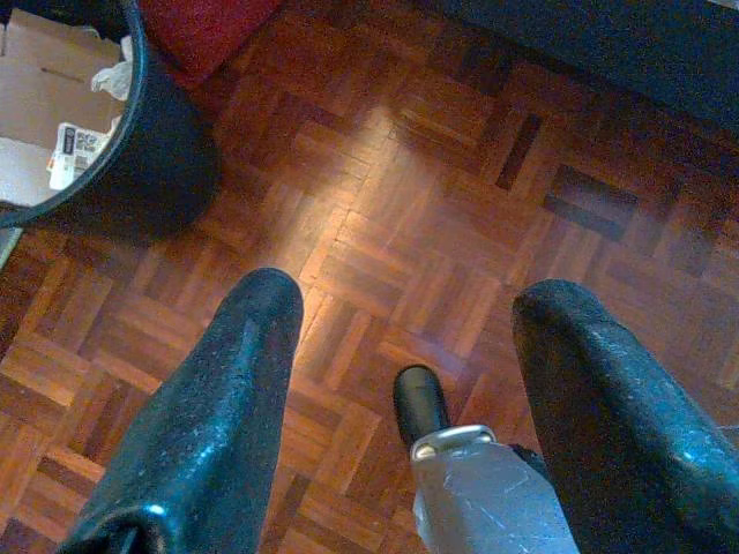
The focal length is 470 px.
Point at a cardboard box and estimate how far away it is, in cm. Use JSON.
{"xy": [60, 49], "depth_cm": 54.5}
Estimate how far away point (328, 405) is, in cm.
67.9
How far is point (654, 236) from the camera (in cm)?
67.9
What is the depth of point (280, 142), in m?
0.724
